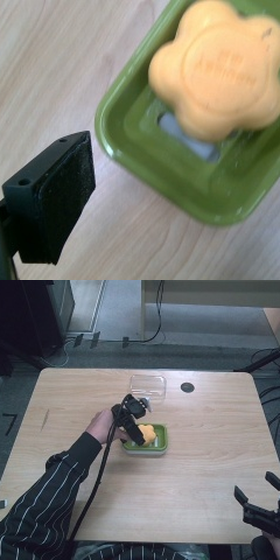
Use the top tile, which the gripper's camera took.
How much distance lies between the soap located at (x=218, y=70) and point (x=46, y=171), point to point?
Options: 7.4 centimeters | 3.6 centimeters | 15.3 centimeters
7.4 centimeters
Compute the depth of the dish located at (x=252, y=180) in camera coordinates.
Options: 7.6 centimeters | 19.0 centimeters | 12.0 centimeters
12.0 centimeters
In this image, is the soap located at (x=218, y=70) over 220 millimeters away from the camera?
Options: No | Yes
No
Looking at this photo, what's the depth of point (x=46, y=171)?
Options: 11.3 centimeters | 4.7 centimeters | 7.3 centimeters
7.3 centimeters
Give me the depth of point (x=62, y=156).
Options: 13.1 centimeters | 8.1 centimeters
8.1 centimeters
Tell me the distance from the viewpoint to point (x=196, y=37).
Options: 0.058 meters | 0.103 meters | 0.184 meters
0.103 meters
